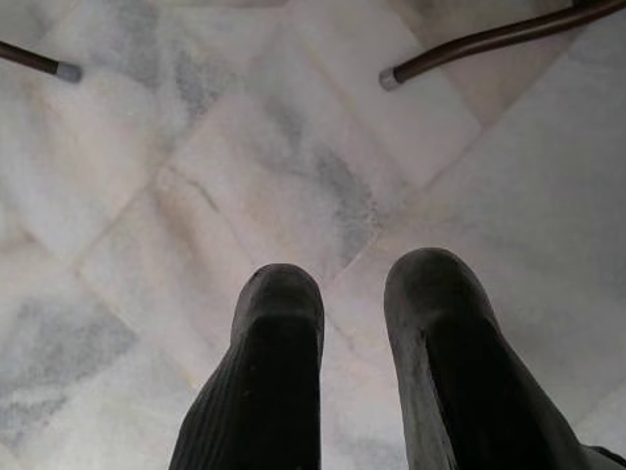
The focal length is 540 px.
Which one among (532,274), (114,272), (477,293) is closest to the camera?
(477,293)

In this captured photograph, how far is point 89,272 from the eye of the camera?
2.499ft

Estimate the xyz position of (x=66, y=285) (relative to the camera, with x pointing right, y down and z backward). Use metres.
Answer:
(-0.350, 0.072, -0.767)

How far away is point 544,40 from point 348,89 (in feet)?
0.820

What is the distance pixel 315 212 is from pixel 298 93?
0.163 meters

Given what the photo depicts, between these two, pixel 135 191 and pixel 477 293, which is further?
pixel 135 191

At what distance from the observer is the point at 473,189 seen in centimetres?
67.8

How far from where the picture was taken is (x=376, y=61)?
71.9 centimetres

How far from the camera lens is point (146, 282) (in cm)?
74.3

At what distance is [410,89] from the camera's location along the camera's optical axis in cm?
70.5

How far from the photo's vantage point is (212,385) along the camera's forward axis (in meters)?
0.080

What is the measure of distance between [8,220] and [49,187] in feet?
0.268

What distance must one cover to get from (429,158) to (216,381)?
2.114 feet

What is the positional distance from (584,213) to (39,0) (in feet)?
2.736

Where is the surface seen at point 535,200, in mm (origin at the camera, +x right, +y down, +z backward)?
(273, -42, -661)

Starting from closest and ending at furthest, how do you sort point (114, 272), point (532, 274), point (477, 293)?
point (477, 293) → point (532, 274) → point (114, 272)

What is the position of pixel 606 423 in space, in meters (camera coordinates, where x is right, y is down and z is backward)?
(0.348, 0.223, -0.622)

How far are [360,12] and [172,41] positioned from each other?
0.873 ft

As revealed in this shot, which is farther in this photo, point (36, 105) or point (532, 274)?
point (36, 105)

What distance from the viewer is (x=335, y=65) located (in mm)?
728

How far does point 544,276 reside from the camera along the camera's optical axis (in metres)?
0.652

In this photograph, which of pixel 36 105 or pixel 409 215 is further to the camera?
pixel 36 105

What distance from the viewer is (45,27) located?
82.7 cm
